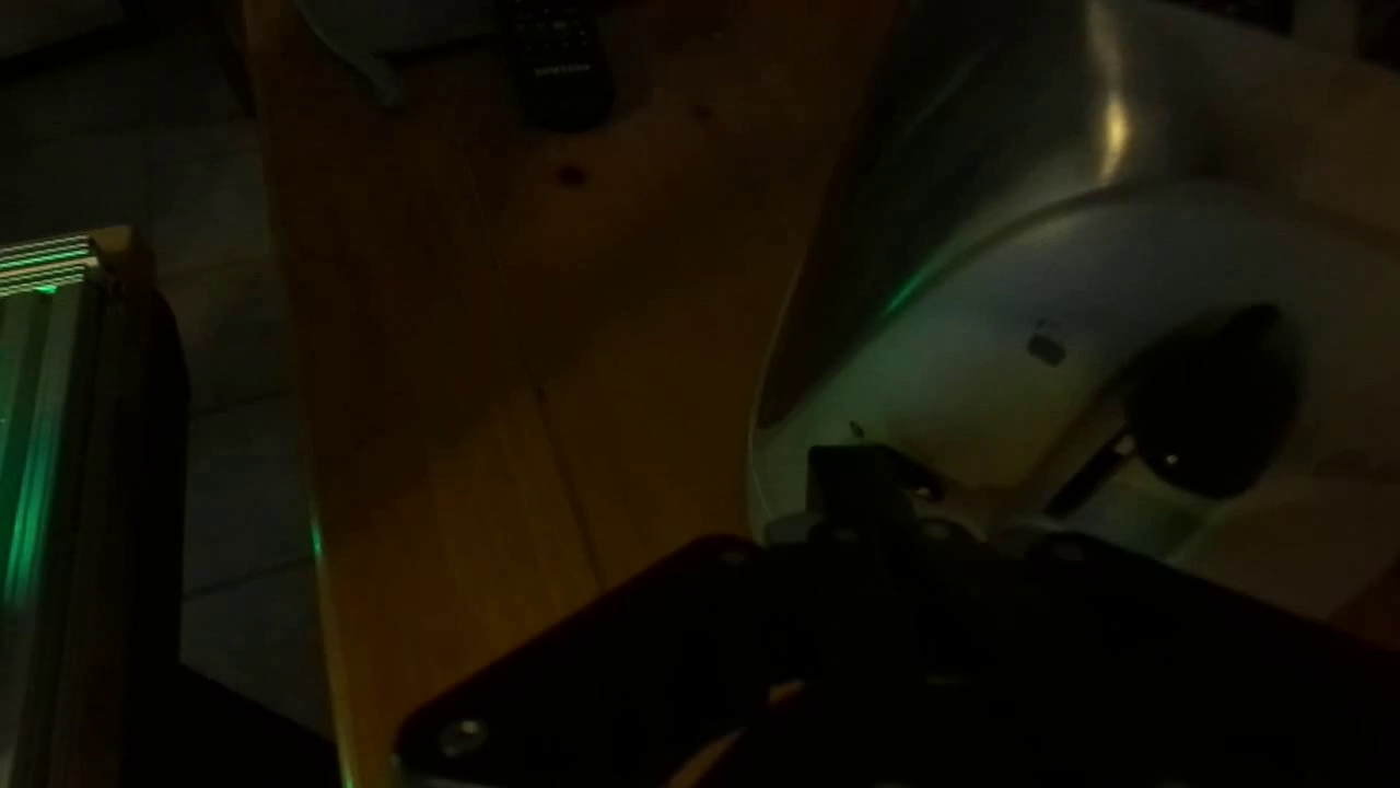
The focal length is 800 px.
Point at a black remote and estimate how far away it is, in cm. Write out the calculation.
Location: (561, 74)
Opposite edges: (510, 71), (602, 51)
Span in the image = √((602 - 510)² + (71 - 51)²) = 94 px
Physical span ≈ 4.4 cm
Distance = focal length × physical span / span in the image = 800 × 4.4 / 94 = 37.4 cm
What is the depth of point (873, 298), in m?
0.172
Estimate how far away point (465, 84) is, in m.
0.393
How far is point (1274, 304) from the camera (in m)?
0.121
